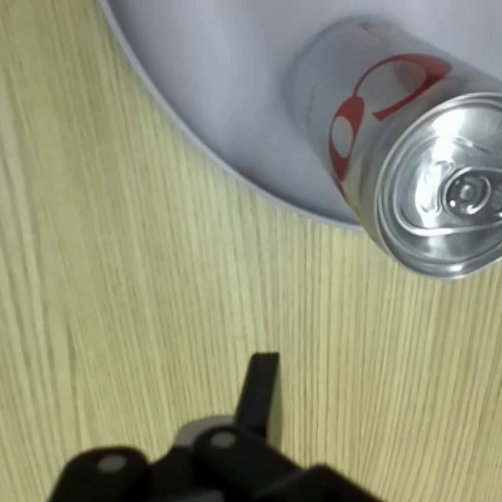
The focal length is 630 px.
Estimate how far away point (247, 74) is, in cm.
23.9
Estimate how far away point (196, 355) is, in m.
0.305
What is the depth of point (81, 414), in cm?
30.4
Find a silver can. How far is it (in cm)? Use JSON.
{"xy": [432, 141], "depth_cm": 16.3}
